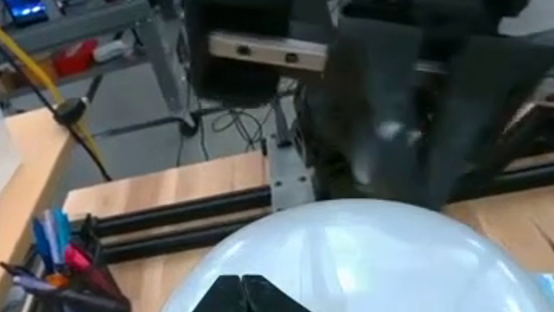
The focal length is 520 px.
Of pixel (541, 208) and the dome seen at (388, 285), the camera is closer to the dome seen at (388, 285).
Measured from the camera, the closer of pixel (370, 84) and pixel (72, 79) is pixel (370, 84).
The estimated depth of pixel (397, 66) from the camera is 0.204 m.
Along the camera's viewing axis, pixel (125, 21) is 2.329 m out.
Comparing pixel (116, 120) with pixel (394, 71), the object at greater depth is pixel (116, 120).
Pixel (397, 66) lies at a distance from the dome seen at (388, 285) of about 0.105 m.
